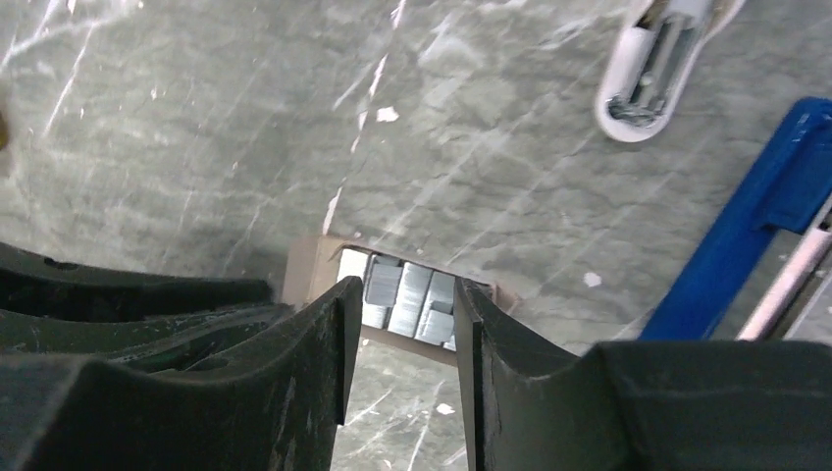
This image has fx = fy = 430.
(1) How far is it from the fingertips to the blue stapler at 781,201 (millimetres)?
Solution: 138 millimetres.
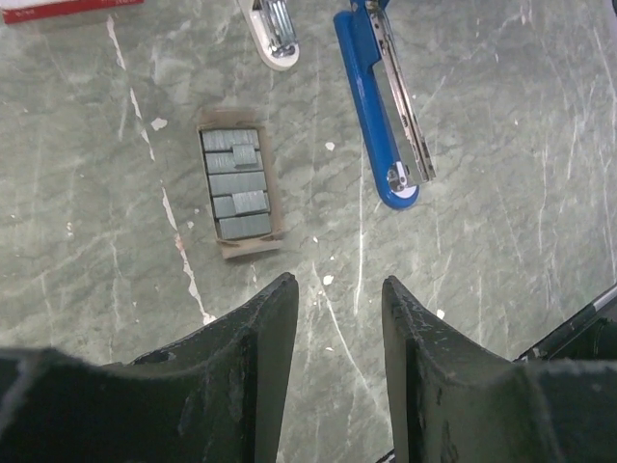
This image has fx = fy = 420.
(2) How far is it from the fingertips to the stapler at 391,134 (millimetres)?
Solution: 185 millimetres.
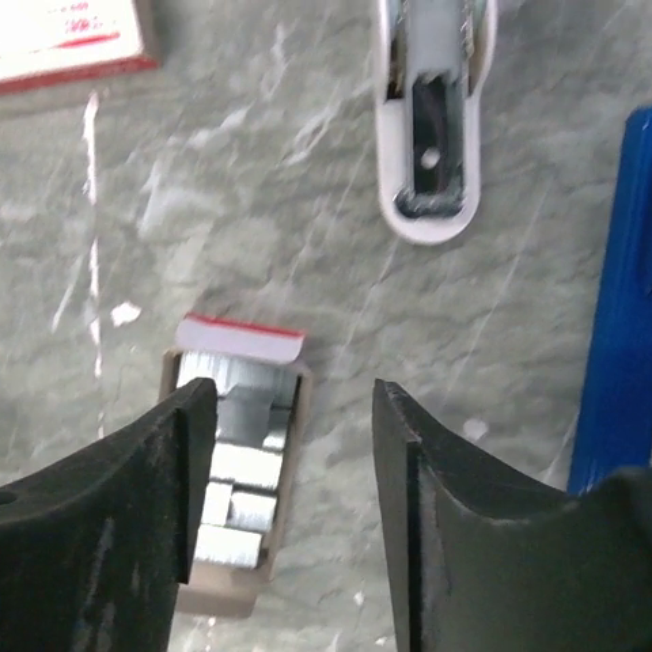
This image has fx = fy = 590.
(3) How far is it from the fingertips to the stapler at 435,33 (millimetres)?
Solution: 96 millimetres.
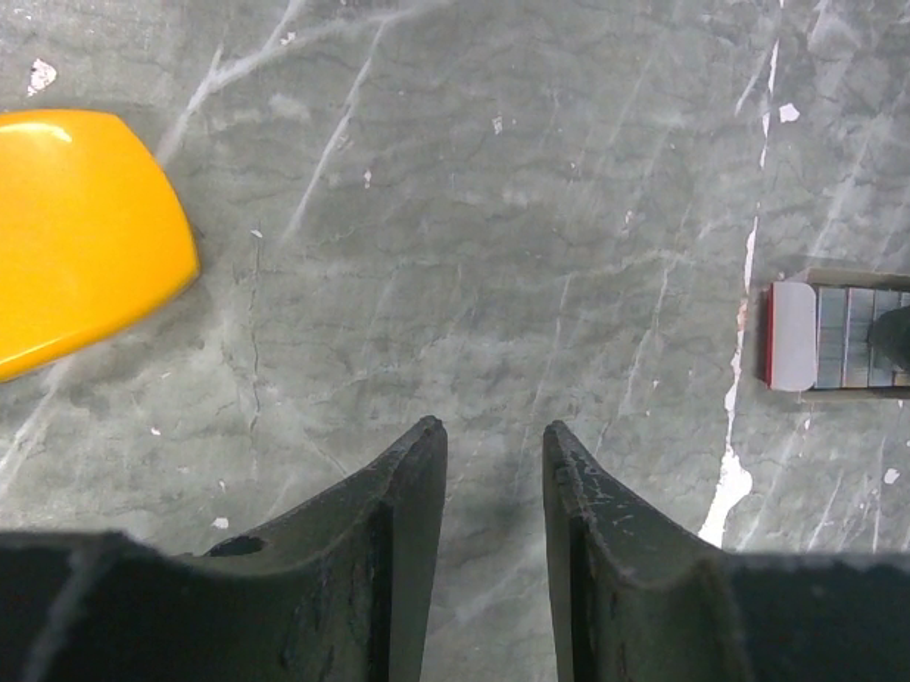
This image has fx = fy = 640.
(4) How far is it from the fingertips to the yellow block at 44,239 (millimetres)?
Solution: 95 millimetres.
